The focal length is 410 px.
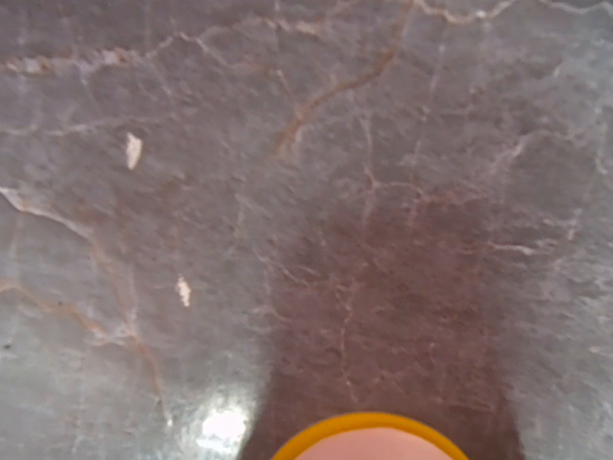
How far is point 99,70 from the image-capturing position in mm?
96

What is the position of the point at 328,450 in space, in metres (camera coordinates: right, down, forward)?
(0.005, 0.043, 0.083)

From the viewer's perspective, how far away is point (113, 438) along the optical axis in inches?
3.97

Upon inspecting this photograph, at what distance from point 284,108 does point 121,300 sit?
5.3 centimetres

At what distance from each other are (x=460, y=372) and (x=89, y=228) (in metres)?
0.09

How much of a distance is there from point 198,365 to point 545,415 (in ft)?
0.26

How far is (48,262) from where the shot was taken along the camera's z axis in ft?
0.33

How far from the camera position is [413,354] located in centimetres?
8.7

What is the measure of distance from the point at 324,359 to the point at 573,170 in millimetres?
65

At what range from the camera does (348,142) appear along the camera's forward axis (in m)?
0.09

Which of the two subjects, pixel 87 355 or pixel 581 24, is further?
pixel 87 355

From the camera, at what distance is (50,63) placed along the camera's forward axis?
9.8cm

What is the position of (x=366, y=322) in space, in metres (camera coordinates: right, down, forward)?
(0.013, 0.019, 0.088)

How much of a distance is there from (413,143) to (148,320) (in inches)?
2.66

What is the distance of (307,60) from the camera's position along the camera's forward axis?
0.289 feet

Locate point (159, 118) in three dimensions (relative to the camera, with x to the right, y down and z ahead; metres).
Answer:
(-0.029, -0.021, 0.094)

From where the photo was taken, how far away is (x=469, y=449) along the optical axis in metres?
0.09

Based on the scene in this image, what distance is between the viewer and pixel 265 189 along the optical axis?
0.09 meters

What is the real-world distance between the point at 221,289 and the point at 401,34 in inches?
2.42

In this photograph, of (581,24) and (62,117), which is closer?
(581,24)
